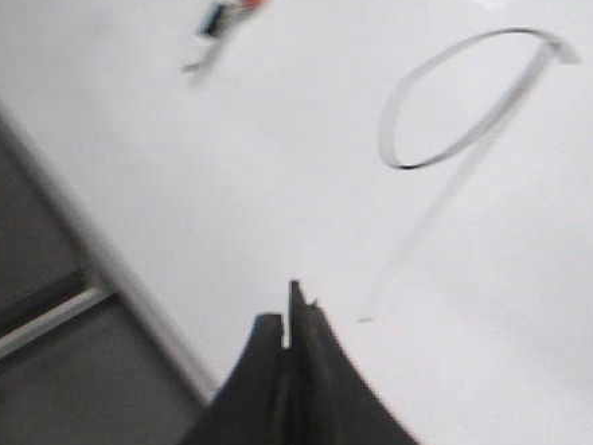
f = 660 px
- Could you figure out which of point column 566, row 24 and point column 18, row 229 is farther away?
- point column 18, row 229
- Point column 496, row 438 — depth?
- ~36.4 centimeters
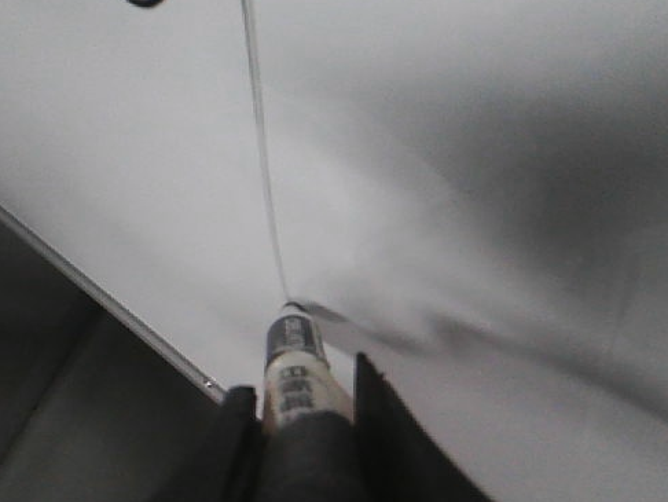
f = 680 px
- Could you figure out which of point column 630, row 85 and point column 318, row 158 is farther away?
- point column 318, row 158
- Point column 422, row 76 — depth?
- ~11.5 centimeters
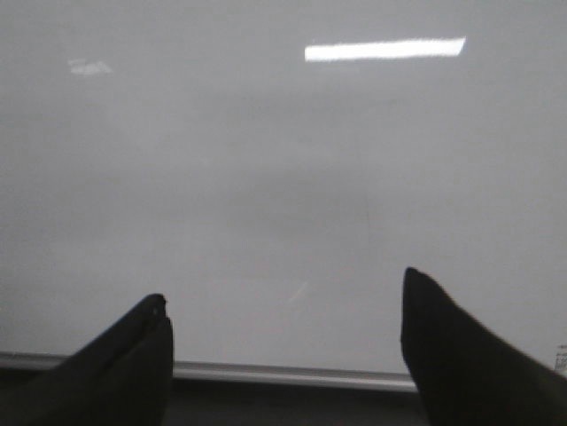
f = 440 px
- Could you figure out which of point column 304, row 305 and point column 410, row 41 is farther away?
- point column 304, row 305
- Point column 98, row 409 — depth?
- ~7.4 centimeters
